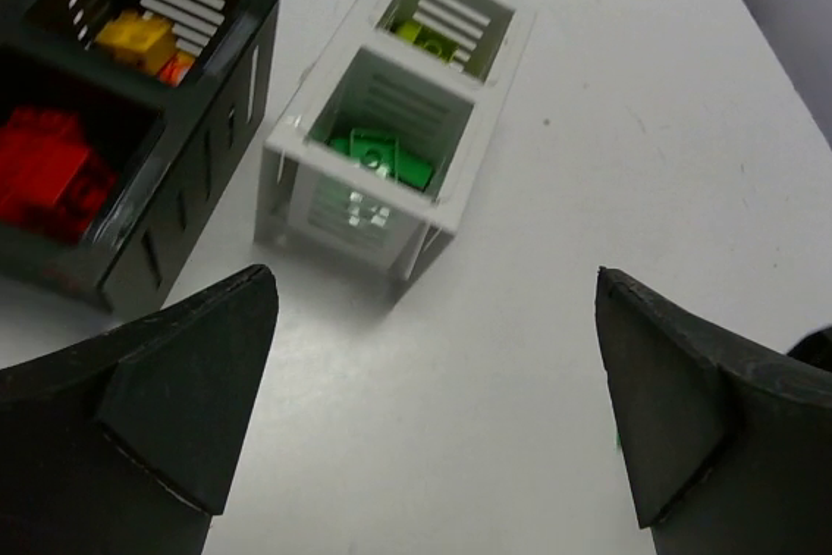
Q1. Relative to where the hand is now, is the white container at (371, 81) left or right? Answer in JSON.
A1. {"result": "left"}

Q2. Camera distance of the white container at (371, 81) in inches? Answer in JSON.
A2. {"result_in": 13.8}

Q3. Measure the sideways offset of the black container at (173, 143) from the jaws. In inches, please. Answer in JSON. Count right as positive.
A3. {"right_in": -4.9}

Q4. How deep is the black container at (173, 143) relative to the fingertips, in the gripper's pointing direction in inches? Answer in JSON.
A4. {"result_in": 4.4}

